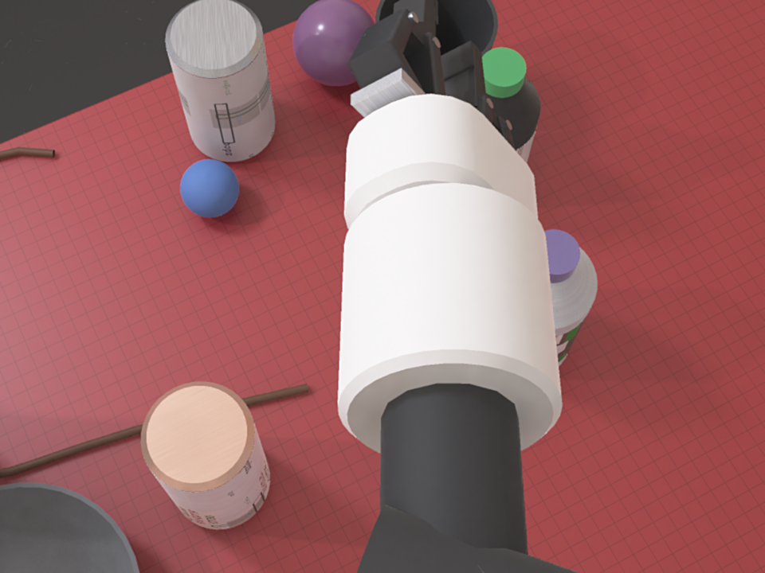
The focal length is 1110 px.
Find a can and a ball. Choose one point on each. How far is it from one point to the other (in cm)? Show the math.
Can: at (222, 78), depth ≈ 74.3 cm
Ball: at (329, 40), depth ≈ 82.2 cm
Difference in the image plane ≈ 8.0 cm
Depth difference = 82.2 - 74.3 = 7.9 cm
Straight-line distance = √(difference in the image plane² + depth difference²) = √(8.0² + 7.9²) = 11.2 cm
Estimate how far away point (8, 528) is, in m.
0.723
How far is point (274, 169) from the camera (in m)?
0.848
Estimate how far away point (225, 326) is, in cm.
79.7
